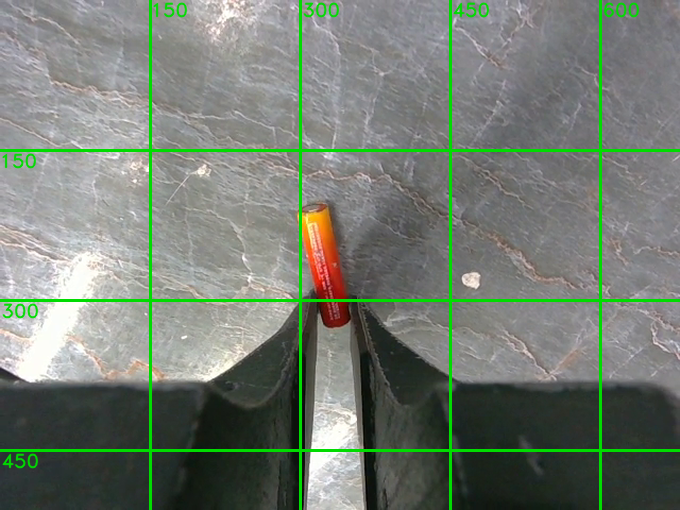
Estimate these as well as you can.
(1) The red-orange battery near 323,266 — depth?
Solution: 13.8 cm
